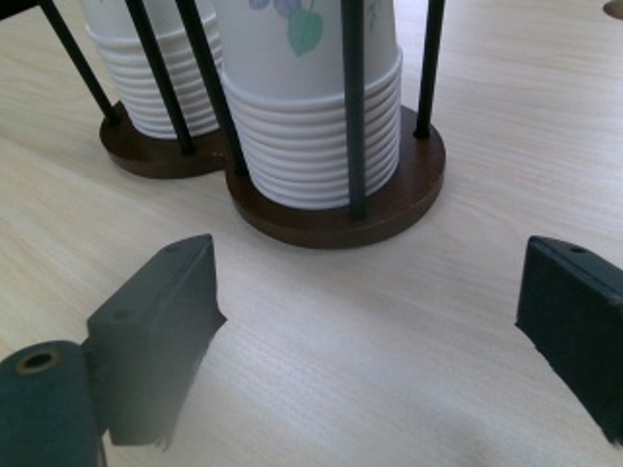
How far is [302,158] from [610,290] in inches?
4.51

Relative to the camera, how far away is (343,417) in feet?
0.440

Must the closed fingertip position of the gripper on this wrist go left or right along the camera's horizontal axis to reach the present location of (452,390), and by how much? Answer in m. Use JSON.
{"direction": "right", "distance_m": 0.032}

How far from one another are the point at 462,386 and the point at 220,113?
0.141 m

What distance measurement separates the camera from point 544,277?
0.282 feet

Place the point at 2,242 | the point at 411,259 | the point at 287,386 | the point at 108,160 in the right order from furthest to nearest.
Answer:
1. the point at 108,160
2. the point at 2,242
3. the point at 411,259
4. the point at 287,386

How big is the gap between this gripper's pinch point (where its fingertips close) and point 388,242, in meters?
0.072

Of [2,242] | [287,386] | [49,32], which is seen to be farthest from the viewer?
[49,32]

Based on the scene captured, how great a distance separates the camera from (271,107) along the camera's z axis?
0.151 metres

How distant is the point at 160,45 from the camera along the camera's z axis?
19.7cm

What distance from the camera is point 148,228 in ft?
0.674

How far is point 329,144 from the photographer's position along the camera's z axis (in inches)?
6.22

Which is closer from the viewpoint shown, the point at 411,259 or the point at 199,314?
the point at 199,314

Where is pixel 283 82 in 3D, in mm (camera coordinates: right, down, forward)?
(-9, -51, 143)

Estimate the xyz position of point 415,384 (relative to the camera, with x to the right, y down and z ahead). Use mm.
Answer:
(34, 50, 138)

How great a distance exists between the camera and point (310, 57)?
0.137 meters

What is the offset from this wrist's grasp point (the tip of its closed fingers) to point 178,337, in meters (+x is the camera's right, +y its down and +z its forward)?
(-0.038, 0.012, -0.035)

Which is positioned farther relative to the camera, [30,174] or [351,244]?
[30,174]

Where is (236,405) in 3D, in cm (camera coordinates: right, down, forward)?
(-2.5, 5.7, 14.2)

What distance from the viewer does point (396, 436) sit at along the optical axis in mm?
128

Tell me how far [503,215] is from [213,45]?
15.9cm

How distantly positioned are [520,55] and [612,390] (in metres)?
0.274

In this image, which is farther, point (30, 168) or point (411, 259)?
point (30, 168)

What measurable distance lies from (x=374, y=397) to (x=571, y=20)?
0.323 meters

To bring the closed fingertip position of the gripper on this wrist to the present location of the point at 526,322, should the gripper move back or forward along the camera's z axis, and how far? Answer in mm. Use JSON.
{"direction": "back", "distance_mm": 18}

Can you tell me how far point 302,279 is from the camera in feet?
0.569

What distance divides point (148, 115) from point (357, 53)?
13.8cm
